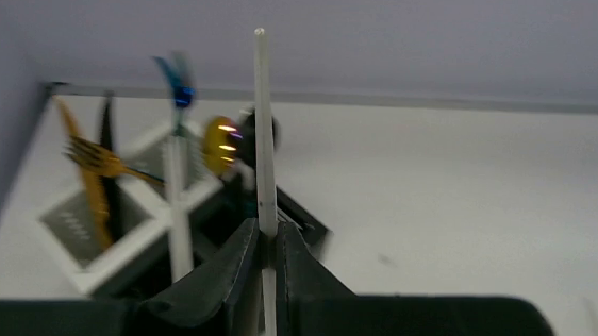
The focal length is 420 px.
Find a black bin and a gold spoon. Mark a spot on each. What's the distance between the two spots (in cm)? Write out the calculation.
Black bin: at (306, 221), depth ~ 39.7 cm
Gold spoon: at (221, 143), depth ~ 36.1 cm
Offset across the image ~ 10.4 cm
Depth offset = 39.7 - 36.1 = 3.6 cm
Total distance = sqrt(offset across the image**2 + depth offset**2) = sqrt(10.4**2 + 3.6**2) = 11.0 cm
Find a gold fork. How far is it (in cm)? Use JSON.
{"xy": [100, 161], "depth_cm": 38.5}
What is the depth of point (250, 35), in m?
0.589
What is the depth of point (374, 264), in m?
0.509
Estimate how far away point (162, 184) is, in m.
0.444
